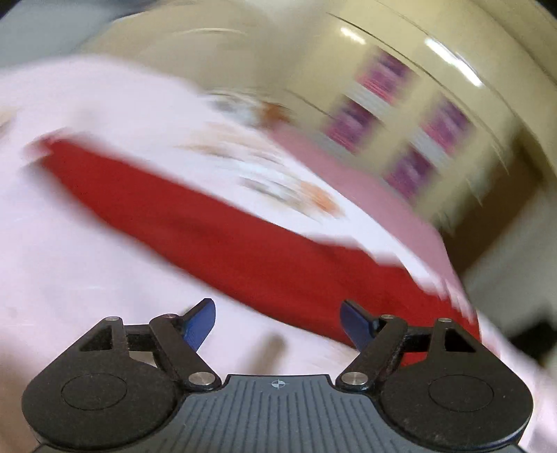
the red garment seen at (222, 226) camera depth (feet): 0.7
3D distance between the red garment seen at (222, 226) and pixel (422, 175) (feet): 8.6
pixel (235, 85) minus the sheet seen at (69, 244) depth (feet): 4.7
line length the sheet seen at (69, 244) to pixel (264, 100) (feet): 6.1
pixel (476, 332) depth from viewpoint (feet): 1.2
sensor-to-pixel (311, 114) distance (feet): 7.7
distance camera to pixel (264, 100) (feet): 5.5
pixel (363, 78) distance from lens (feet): 6.6
